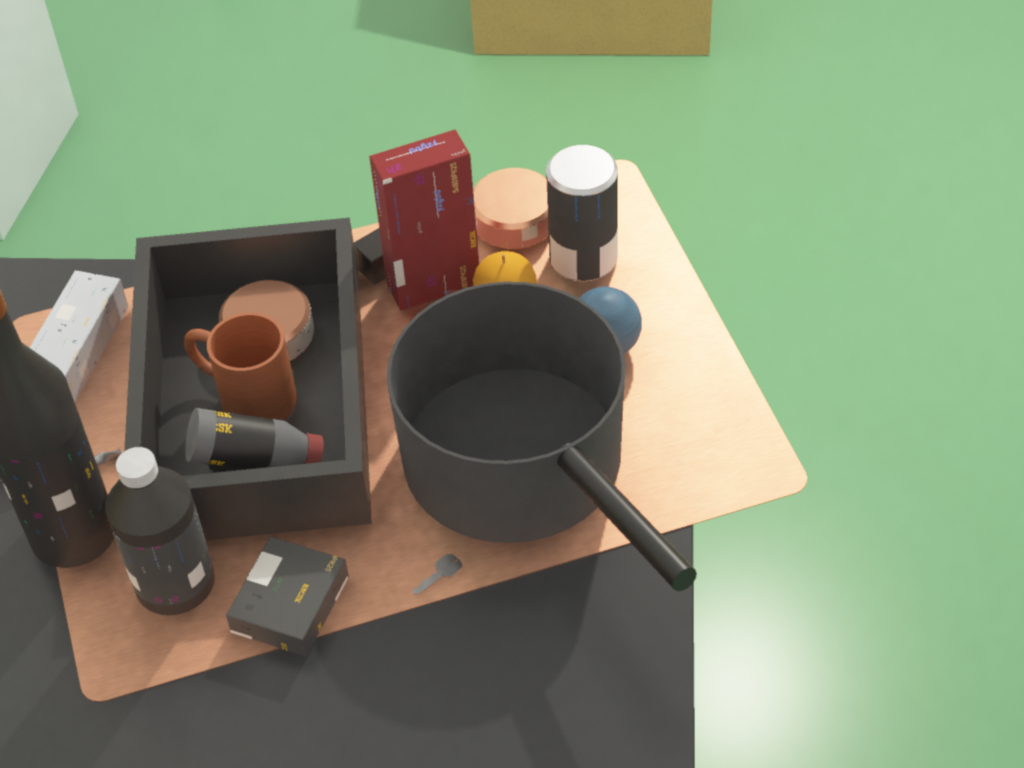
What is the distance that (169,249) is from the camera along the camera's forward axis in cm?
169.1

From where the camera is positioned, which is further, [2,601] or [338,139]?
[338,139]

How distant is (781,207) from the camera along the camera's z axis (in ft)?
9.56

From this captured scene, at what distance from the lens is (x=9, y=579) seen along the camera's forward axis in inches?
60.84

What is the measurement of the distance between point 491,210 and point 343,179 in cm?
128.2

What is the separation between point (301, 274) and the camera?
1.73 meters

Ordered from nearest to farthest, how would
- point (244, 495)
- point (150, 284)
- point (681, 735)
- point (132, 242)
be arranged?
point (681, 735), point (244, 495), point (150, 284), point (132, 242)

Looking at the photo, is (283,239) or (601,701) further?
(283,239)

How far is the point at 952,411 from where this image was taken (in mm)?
2631

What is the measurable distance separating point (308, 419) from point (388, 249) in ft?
0.57

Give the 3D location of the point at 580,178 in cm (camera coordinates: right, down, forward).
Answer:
(6.2, -18.7, 165.2)

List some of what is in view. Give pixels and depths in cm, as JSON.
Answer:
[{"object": "pot", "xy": [517, 405], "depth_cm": 163.7}, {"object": "key", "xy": [443, 570], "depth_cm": 152.6}]

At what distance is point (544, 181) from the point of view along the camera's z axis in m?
1.78

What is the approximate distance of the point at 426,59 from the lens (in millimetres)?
3185

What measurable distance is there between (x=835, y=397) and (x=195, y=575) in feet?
4.54

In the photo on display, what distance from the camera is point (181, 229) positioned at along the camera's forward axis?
9.644 feet

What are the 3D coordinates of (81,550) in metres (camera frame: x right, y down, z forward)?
(-0.364, 0.141, 1.536)

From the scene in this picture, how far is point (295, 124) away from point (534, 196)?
4.615 ft
